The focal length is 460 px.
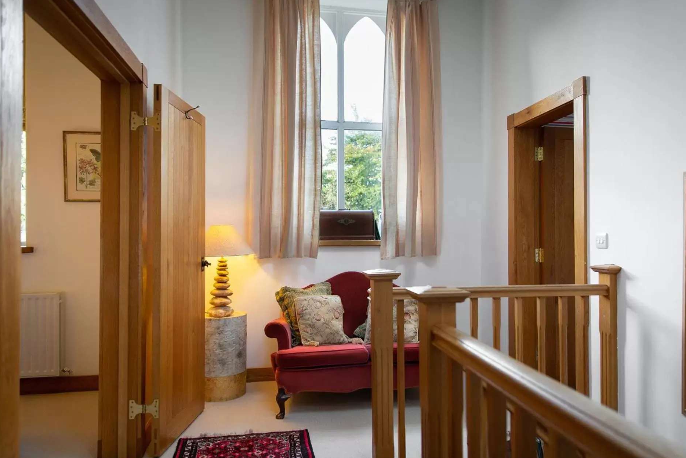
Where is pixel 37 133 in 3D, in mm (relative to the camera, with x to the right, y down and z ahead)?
(-2361, -741, 3604)

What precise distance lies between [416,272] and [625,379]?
6.16 feet

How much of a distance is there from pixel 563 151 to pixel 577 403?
334cm

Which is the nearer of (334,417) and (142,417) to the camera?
(142,417)

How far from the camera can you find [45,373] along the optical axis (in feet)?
11.5

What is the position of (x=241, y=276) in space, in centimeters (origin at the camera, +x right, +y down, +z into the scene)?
(-85, 40, 384)

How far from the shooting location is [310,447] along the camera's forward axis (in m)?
2.60

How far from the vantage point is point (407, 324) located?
334 centimetres

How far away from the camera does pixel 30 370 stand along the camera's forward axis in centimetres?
347

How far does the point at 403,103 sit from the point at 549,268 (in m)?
1.81

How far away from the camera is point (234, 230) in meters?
3.52

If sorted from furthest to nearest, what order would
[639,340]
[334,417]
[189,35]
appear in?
1. [189,35]
2. [334,417]
3. [639,340]

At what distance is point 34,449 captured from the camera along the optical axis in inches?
102

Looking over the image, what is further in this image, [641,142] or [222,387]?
[222,387]

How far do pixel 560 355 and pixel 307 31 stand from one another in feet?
10.2

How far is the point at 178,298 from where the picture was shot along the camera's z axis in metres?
2.78

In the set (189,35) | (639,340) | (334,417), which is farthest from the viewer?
(189,35)

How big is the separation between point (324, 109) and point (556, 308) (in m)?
2.56

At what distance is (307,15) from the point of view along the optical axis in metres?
3.87

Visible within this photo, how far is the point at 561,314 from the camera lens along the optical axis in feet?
7.86

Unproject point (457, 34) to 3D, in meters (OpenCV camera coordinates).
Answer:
(1.03, -1.75, 4.13)

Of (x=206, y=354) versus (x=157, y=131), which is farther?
(x=206, y=354)

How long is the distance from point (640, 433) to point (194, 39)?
13.4 ft
